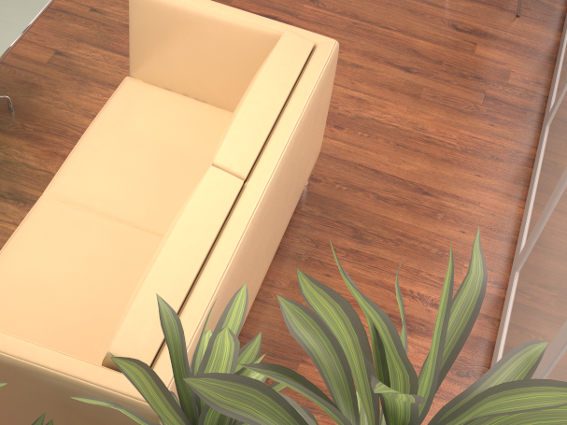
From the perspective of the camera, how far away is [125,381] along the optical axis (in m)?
2.22

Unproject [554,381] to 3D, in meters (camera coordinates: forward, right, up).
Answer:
(0.95, 0.32, -0.20)

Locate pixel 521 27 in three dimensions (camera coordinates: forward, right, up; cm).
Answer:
(499, 139, 106)

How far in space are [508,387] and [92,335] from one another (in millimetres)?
1998

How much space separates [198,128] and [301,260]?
702 mm

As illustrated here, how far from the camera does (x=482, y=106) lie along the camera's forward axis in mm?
4473

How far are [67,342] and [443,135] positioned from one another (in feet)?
7.62

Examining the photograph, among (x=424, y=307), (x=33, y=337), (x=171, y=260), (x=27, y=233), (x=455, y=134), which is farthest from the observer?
(x=455, y=134)

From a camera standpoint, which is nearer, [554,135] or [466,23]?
[554,135]

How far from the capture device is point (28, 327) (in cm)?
274

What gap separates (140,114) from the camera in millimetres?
3494

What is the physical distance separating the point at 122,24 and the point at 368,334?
2.24 metres

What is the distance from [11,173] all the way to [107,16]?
1.22m

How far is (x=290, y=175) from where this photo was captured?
3147mm

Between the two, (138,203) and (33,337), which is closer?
(33,337)

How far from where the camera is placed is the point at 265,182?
9.15ft

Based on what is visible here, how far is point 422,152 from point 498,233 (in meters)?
0.59

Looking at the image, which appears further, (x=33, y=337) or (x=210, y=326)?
(x=33, y=337)

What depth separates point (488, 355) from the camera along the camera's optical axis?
133 inches

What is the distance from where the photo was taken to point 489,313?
3534 millimetres

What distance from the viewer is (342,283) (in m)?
3.56

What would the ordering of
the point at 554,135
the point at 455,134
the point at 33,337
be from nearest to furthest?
1. the point at 33,337
2. the point at 554,135
3. the point at 455,134

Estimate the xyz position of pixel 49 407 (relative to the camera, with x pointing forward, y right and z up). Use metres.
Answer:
(2.36, -0.68, -0.56)
